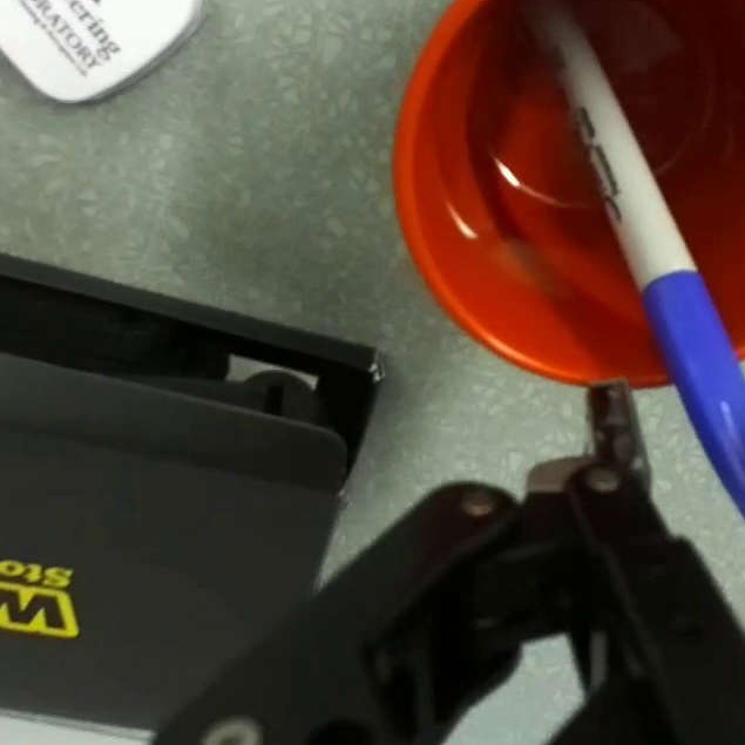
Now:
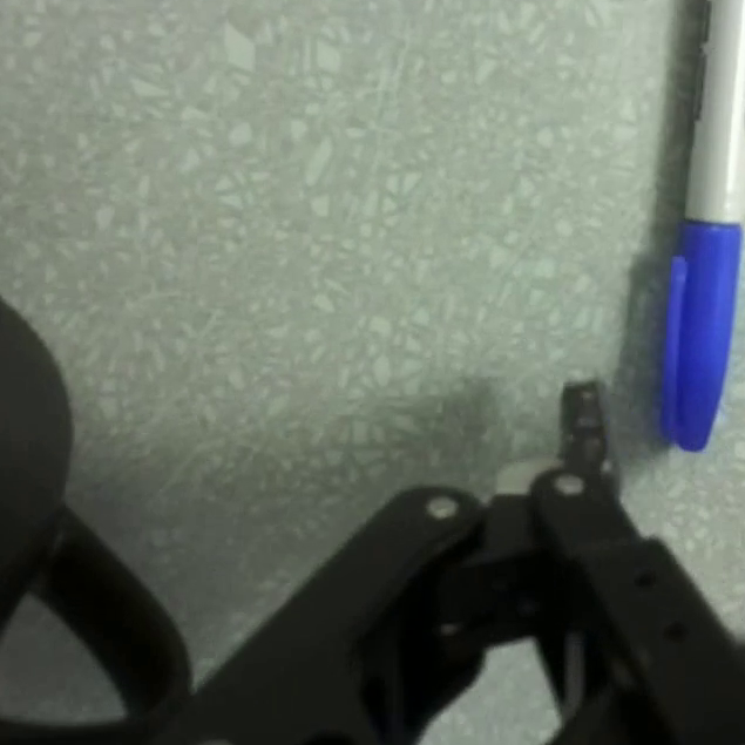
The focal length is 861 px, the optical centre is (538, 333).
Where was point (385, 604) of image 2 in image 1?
on the gripper
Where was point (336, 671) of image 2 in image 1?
on the gripper
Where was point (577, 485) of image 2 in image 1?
on the gripper
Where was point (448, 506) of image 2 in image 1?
on the gripper
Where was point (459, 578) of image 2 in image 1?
on the gripper
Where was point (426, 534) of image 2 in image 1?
on the gripper
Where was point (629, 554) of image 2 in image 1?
on the gripper
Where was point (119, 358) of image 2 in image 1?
out of view
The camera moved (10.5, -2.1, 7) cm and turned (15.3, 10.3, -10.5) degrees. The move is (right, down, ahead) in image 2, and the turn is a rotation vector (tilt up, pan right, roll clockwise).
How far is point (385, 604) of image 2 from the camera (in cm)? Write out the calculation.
In image 1: it moves with the camera, so can't triangulate
Depth ≈ 9.9 cm
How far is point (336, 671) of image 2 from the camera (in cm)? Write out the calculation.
In image 1: it moves with the camera, so can't triangulate
Depth ≈ 8.9 cm
